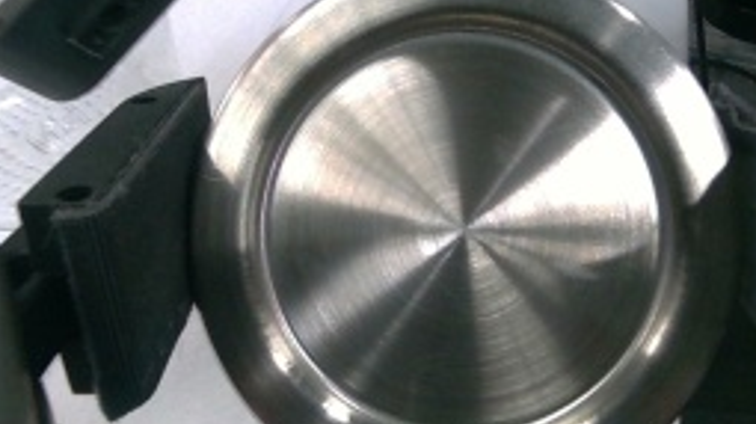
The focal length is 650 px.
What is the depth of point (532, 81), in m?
0.090
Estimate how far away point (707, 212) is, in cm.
8.9
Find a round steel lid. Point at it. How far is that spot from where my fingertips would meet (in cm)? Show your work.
Where the fingertips would meet: pixel (443, 153), depth: about 10.8 cm
Round steel lid: pixel (463, 247), depth: about 9.0 cm
Ahead = object depth - fingertip depth = 9.0 - 10.8 = -1.8 cm
Right of the fingertips: about 0.2 cm
Down from the fingertips: about 1.4 cm
Total distance = sqrt(ahead^2 + right^2 + down^2) = sqrt((-1.8)^2 + 0.2^2 + 1.4^2) = 2.3 cm
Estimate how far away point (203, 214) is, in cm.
9.1
